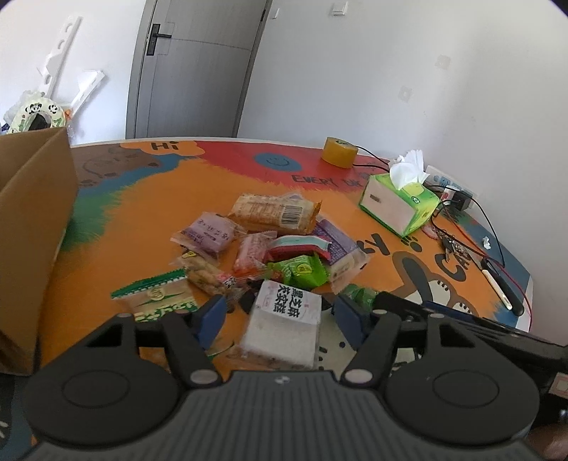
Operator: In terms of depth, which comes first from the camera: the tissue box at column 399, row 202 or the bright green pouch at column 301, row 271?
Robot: The bright green pouch, by the look of it.
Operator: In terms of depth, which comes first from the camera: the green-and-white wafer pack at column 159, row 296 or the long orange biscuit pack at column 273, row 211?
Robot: The green-and-white wafer pack, by the look of it.
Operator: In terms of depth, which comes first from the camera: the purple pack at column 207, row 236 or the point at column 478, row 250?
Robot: The purple pack at column 207, row 236, by the look of it.
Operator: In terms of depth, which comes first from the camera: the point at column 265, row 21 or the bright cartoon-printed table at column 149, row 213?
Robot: The bright cartoon-printed table at column 149, row 213, by the look of it.
